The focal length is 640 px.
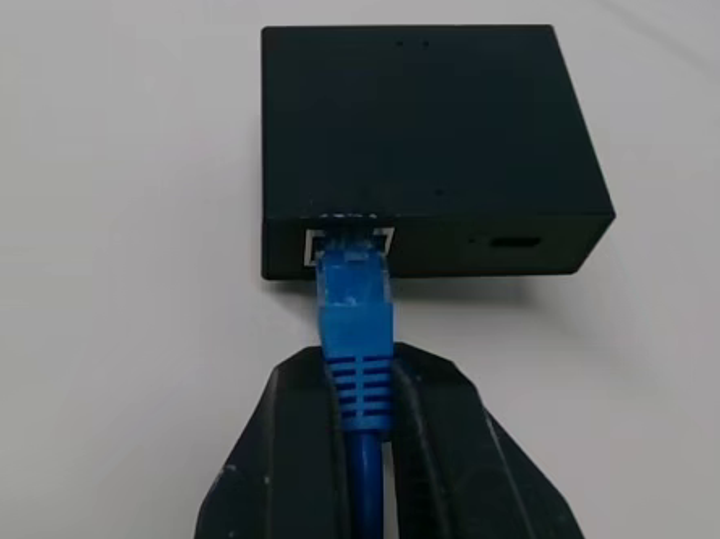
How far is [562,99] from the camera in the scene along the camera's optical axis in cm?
11.2

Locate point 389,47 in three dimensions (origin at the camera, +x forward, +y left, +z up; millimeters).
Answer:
(112, -5, 38)

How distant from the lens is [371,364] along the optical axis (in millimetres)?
92

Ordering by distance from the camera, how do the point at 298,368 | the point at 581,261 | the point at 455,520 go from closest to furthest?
the point at 455,520 < the point at 298,368 < the point at 581,261

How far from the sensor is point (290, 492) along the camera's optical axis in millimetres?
62

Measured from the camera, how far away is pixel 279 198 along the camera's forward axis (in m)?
0.096

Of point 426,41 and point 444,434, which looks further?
point 426,41

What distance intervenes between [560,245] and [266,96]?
53 millimetres

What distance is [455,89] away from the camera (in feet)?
0.359

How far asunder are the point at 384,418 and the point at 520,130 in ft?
0.168

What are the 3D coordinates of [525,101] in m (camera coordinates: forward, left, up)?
(0.110, -0.027, 0.028)

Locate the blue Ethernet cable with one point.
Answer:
(356,311)

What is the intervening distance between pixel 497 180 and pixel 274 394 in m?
0.049

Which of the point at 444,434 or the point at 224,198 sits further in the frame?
the point at 224,198

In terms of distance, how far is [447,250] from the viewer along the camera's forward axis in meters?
0.104

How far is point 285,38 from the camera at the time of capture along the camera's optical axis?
11.1 centimetres

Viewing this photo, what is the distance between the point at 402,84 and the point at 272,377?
0.179 feet

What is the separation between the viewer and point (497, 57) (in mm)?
115
